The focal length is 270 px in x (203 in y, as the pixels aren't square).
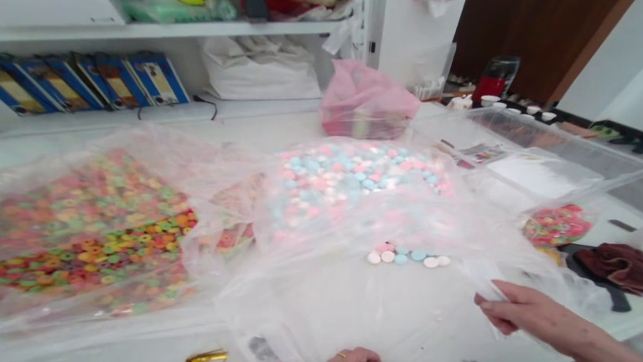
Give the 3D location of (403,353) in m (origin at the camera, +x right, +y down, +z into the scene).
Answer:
(0.112, 0.315, 0.300)

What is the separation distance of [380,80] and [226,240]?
80.2cm

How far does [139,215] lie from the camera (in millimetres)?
492

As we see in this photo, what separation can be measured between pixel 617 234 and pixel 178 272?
33.85 inches

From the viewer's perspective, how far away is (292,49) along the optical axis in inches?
44.15

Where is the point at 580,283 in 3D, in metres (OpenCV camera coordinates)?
(0.366, 0.188, 0.310)

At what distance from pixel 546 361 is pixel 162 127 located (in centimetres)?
74.4

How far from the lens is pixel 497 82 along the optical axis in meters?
1.346

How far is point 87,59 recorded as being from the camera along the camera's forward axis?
105.5 centimetres

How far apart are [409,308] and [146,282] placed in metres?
0.418

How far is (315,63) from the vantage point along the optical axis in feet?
4.001

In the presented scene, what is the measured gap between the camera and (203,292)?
15.24 inches

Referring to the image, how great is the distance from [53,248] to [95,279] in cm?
9.5

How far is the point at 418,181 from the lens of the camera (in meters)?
0.578

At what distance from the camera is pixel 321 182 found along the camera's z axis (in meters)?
0.557

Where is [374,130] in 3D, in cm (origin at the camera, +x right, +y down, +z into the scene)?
(16.2, -18.5, 85.2)

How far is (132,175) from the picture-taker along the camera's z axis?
534mm

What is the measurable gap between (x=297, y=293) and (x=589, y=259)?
1.710 feet
